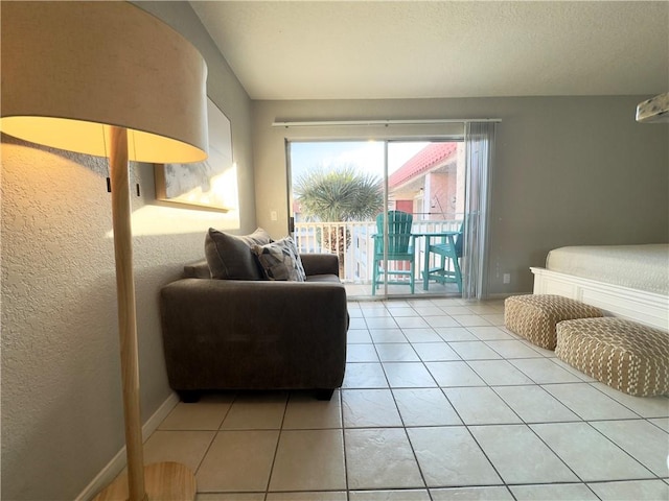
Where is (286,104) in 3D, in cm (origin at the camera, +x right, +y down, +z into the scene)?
(-54, -167, 292)

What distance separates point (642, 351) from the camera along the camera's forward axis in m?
1.33

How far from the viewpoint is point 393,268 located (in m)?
3.74

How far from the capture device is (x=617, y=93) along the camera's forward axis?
115 inches

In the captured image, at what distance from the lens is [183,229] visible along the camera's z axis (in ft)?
4.78

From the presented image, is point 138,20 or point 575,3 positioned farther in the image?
point 575,3

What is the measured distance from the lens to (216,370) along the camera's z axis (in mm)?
1277

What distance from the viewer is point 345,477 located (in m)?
0.95

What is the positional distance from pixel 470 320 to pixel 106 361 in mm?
2650

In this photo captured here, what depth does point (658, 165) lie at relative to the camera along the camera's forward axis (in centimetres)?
303

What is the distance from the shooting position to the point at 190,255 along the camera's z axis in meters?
1.51

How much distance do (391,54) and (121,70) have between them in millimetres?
2273

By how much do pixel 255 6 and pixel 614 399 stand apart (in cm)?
310

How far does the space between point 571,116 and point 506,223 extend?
142 cm

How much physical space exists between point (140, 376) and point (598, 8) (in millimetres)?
3487

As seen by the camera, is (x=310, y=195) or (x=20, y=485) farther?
(x=310, y=195)

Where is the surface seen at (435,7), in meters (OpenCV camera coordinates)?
(0.67, -1.61, 1.69)

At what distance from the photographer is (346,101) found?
291 cm

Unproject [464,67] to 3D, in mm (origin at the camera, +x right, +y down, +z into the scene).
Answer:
(1206, -1700, 2361)

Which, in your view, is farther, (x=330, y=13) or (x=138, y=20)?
(x=330, y=13)

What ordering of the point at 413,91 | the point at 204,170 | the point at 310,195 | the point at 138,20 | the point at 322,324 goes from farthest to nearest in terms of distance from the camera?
1. the point at 310,195
2. the point at 413,91
3. the point at 204,170
4. the point at 322,324
5. the point at 138,20

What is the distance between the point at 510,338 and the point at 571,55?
2.50 m

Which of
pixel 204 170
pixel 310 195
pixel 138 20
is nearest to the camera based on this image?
pixel 138 20
